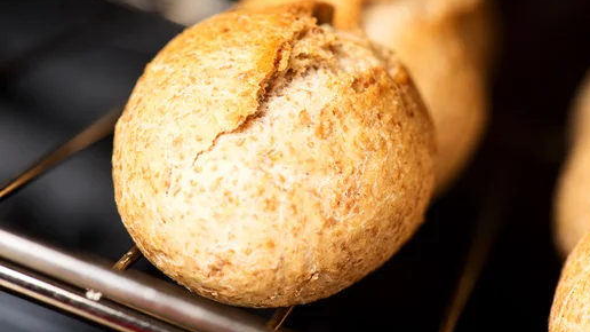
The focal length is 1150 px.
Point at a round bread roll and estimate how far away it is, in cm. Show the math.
Pixel: (273, 157)
Edge pixels: (116, 182), (431, 132)
Size in the image = √((431 - 116)² + (182 - 132)²) = 319 px
True size ≈ 8.5 cm
Distance from the camera = focal length · true size / size in the image = 1150 · 8.5 / 319 = 30.6 cm
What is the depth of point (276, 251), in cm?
29.7
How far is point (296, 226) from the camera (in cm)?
29.7
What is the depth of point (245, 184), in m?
0.293
